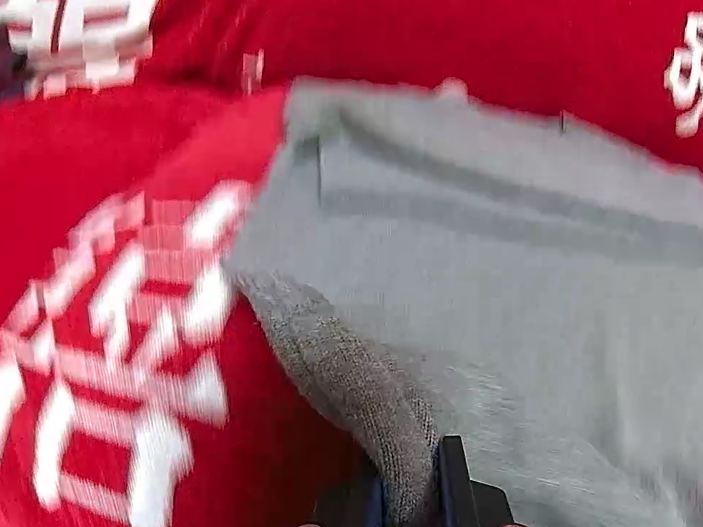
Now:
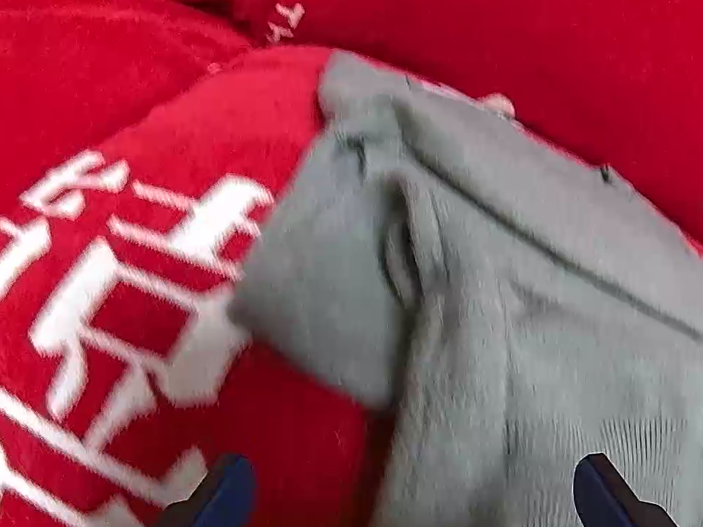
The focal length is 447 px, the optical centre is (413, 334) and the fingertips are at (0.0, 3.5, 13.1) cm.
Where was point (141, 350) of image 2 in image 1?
[167, 310]
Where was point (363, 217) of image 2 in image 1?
[322, 192]
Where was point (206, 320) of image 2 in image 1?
[211, 281]
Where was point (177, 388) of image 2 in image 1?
[193, 330]
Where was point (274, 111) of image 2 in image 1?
[249, 135]
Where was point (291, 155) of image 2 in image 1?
[263, 162]
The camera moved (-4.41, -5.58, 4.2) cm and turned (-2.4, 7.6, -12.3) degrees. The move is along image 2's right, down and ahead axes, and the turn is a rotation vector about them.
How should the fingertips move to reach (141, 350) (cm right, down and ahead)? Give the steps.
Match in image 1: (167, 310)
Lens distortion: too large to triangulate
Depth by eye ≈ 13.6 cm
Right of the camera ≈ -9.6 cm
Down from the camera ≈ 0.6 cm
From the fingertips = (right, down, depth) - fingertips = (-9.6, 0.6, 13.6) - (0.0, 3.5, 13.1) = (-9.6, -2.9, 0.5) cm
Between the fingers? no
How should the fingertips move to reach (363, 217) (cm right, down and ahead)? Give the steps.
Match in image 1: (322, 192)
Lens distortion: too large to triangulate
Depth by eye ≈ 19.9 cm
Right of the camera ≈ -2.3 cm
Down from the camera ≈ -5.4 cm
From the fingertips = (right, down, depth) - fingertips = (-2.3, -5.4, 19.9) - (0.0, 3.5, 13.1) = (-2.3, -8.9, 6.8) cm
Between the fingers? no
